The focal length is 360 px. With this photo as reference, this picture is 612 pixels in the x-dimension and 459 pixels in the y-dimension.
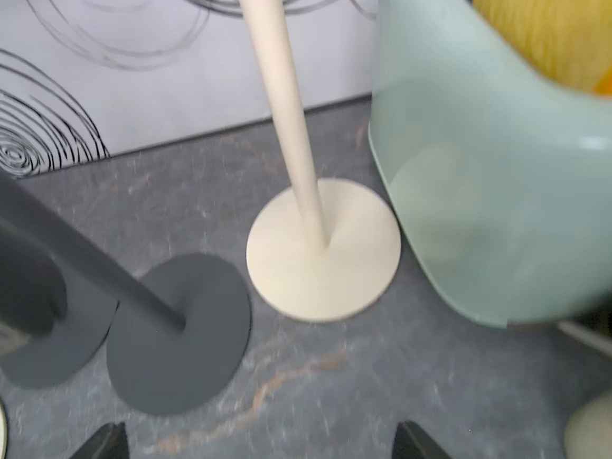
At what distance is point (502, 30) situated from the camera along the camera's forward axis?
0.202m

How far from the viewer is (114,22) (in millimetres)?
368

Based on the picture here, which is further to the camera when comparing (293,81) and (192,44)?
(192,44)

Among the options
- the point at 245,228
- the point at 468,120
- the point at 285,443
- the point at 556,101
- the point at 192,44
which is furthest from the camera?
the point at 192,44

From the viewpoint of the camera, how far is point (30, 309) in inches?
4.26

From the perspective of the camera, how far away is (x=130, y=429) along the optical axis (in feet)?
0.882

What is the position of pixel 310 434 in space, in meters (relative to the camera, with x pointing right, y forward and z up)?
(0.002, 0.253, -0.137)

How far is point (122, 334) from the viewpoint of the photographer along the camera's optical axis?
0.311 m

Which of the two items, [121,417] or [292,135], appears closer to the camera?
[292,135]

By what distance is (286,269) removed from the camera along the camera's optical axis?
323 millimetres

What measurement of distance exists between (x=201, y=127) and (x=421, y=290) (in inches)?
13.42

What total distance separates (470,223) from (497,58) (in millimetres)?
80

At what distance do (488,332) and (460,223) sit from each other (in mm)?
100

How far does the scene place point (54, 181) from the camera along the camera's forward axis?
1.483ft

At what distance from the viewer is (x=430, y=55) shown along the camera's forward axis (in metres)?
0.207

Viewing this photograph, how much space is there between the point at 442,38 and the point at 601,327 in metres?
0.198

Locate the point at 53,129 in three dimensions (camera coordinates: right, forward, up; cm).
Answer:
(-35.7, 45.9, 13.2)

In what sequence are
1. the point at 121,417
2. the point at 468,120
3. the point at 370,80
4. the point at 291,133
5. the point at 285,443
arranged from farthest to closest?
the point at 370,80, the point at 121,417, the point at 285,443, the point at 291,133, the point at 468,120

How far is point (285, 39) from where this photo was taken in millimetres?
177

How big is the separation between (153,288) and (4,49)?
32.4cm

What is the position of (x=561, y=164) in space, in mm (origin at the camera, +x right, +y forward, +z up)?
(100, 157, 24)

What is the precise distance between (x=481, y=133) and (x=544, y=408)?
6.95 inches

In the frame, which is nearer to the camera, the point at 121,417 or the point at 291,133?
the point at 291,133
